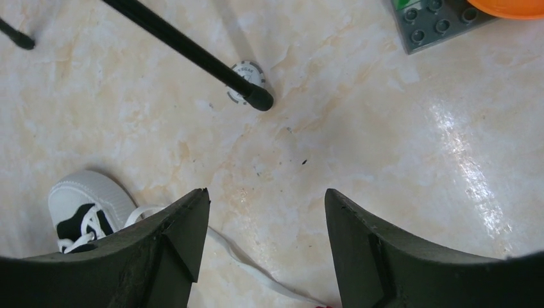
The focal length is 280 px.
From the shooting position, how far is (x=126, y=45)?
1.006 ft

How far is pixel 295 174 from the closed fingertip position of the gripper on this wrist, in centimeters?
10.7

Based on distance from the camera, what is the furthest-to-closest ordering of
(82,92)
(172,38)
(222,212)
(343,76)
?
(82,92) → (222,212) → (343,76) → (172,38)

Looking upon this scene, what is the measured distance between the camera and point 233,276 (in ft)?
0.941

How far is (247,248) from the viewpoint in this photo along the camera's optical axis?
0.278m

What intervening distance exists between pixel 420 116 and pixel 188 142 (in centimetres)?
21.7

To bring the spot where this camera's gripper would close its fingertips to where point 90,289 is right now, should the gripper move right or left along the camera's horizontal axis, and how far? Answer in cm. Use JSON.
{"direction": "left", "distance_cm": 3.1}

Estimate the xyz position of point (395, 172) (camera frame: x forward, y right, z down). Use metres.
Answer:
(0.223, 0.100, 0.014)

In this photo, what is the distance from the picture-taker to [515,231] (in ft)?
0.651

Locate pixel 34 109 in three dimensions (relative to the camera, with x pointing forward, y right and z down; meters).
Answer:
(0.374, -0.325, -0.063)

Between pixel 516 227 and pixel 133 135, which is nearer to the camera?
pixel 516 227

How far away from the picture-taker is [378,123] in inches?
8.81

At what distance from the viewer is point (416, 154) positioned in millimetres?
216

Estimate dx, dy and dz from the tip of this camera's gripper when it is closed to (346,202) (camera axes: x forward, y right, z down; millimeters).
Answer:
(-32, 36, -1)

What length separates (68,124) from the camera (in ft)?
1.157

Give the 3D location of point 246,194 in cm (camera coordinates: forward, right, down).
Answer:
(27.2, -2.6, 3.7)

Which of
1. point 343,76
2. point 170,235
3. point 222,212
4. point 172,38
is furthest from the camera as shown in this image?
point 222,212

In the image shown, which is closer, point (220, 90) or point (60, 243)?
point (220, 90)

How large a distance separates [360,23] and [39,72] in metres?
0.404

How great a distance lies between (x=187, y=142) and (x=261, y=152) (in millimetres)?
85

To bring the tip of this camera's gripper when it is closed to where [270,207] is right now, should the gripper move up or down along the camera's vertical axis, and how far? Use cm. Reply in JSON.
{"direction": "down", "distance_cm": 2.9}

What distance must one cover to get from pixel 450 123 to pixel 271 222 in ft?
0.561

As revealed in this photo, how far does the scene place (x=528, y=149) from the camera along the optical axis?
0.191 metres

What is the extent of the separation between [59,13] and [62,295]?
0.417m

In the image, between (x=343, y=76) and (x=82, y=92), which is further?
(x=82, y=92)

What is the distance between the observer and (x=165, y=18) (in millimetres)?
285

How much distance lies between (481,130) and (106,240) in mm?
237
